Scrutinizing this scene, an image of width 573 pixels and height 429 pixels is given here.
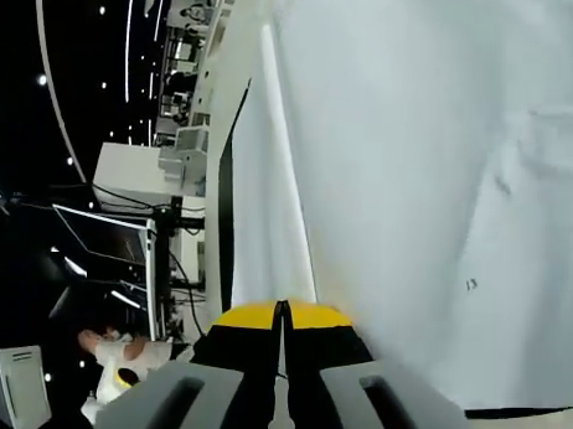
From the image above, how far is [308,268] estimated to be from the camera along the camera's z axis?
0.122 m

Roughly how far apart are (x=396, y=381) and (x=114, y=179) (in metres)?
4.686

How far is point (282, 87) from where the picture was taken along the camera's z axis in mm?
166

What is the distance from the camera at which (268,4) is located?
26.6cm

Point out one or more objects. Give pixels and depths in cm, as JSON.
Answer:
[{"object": "white page", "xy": [426, 133], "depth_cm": 6.2}]

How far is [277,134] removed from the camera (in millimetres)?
164

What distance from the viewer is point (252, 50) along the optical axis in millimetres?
319

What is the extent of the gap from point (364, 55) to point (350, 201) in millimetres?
58

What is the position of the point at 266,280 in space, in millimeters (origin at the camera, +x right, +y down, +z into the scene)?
(-14, 46, 178)

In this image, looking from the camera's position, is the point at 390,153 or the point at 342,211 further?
the point at 342,211

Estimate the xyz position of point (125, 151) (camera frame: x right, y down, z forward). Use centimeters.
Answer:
(-287.9, -106.5, 396.0)

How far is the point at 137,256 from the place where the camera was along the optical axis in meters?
0.684

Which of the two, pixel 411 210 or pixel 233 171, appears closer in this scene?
pixel 411 210

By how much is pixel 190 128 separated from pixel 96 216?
9.054ft

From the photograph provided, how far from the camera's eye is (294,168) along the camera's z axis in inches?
5.55

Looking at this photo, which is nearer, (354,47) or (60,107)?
(354,47)

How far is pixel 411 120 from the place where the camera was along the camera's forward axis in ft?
0.220

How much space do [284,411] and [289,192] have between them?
148 mm
